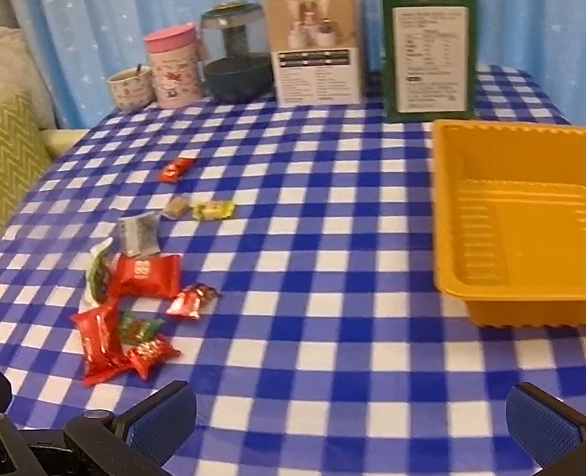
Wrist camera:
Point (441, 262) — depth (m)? Estimated at 0.320 m.
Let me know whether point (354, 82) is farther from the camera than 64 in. no
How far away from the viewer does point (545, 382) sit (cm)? Point (545, 382) sits about 29.4 cm away.
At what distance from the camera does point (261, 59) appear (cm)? It's 76.1 cm away.
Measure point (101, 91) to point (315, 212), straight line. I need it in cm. Estimated: 112.5 cm.
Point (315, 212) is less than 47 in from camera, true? yes
